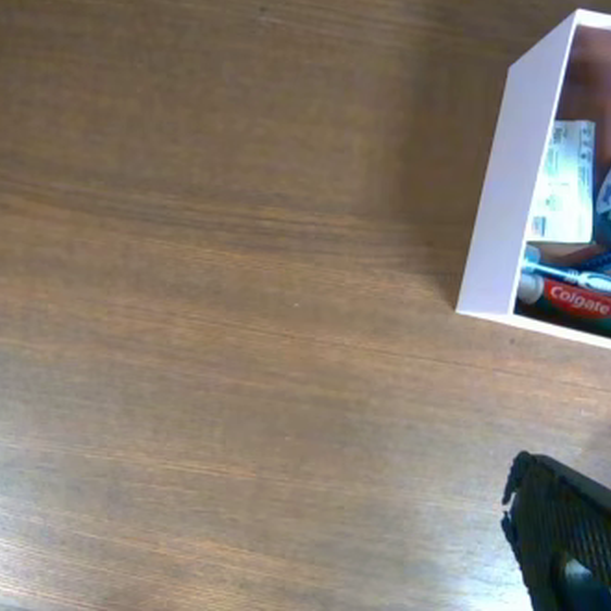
lateral correction for the toothpaste tube: right
TCP to the toothpaste tube along tool axis: 30.9 centimeters
